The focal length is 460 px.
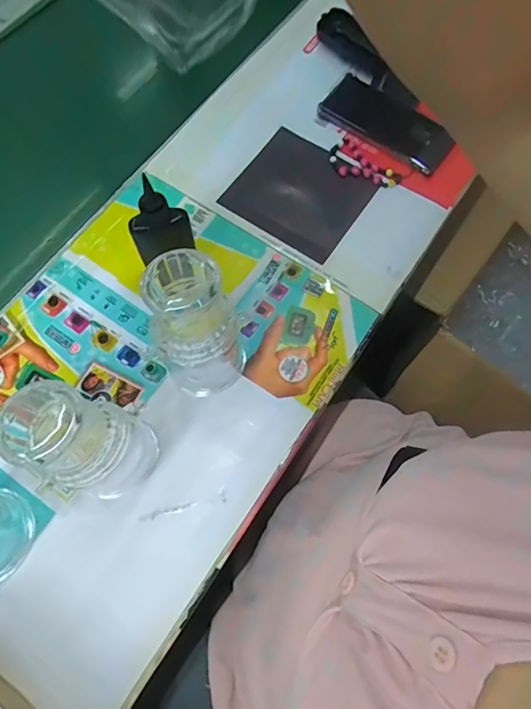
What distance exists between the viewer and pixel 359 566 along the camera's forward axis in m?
0.293

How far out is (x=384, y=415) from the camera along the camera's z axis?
1.922ft

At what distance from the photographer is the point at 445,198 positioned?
0.532 meters

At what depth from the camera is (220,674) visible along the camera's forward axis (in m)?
0.462

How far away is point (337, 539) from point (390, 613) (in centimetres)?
12.7

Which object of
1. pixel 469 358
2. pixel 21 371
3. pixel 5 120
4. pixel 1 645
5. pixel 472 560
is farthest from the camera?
pixel 5 120

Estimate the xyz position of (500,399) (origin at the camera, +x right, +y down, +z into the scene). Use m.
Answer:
(0.310, 0.059, 0.603)

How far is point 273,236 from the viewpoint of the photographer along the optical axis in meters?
0.519

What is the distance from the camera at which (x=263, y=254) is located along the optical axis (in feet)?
1.675

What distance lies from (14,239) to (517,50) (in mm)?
921

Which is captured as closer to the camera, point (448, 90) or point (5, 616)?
point (448, 90)

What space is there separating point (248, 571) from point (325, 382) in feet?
0.715

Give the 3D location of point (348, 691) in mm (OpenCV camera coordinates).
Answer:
(43, 176, 240)

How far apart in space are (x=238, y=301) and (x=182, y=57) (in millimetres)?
298

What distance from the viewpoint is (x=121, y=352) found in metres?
0.472

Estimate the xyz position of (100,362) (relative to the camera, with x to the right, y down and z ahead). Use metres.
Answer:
(-0.168, 0.008, 0.467)

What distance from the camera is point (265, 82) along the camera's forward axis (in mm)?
556

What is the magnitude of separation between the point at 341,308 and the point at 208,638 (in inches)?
15.03

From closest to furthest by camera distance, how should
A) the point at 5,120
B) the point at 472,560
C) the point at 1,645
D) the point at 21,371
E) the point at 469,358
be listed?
the point at 472,560 → the point at 1,645 → the point at 21,371 → the point at 469,358 → the point at 5,120

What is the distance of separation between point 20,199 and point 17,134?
0.112 meters

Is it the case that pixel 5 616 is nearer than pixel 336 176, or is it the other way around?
pixel 5 616

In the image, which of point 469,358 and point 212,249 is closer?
point 212,249

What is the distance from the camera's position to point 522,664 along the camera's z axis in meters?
0.207
